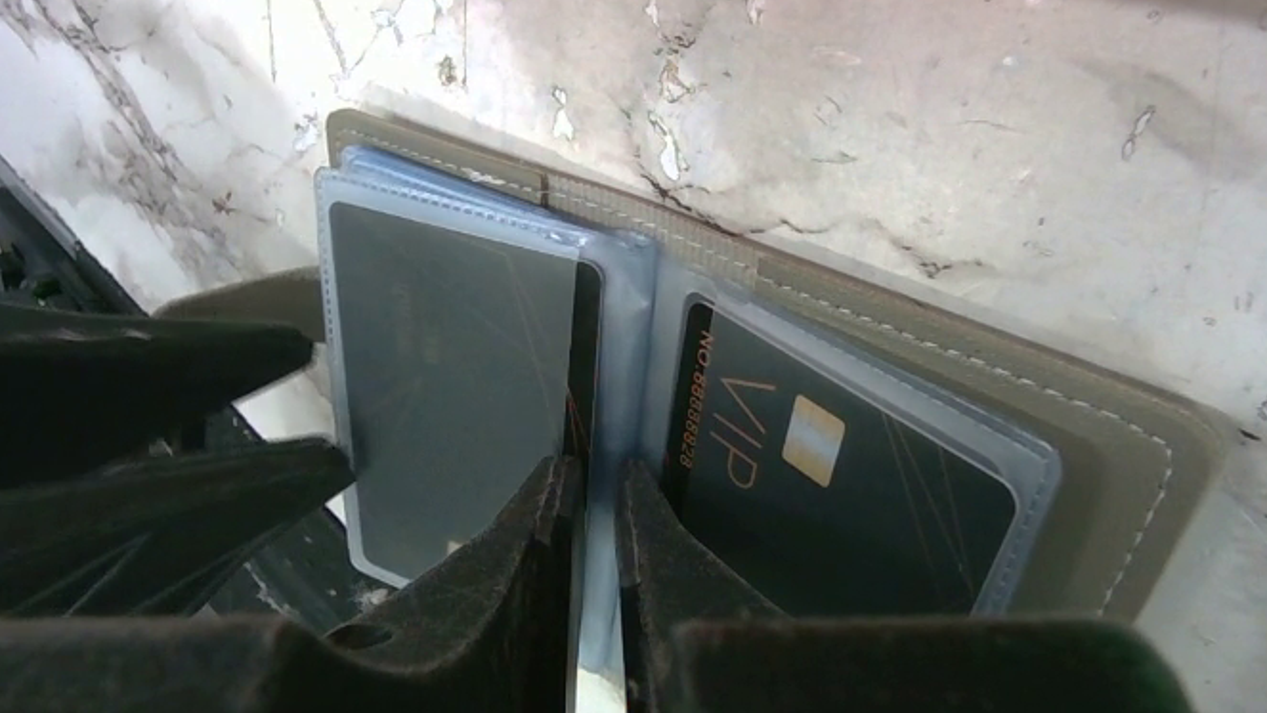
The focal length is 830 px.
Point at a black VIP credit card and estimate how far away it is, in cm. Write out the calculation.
Position in the image: (857, 518)
Edges: (676, 412), (977, 596)
Size in pixels = √((977 − 676)² + (596 − 412)²) = 353 px
Physical size ≈ 5.0 cm
Distance from the camera = focal length × physical size / size in pixels = 830 × 5.0 / 353 = 11.8 cm
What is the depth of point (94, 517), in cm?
13.7
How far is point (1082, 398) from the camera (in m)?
0.10
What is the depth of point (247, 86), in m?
0.20
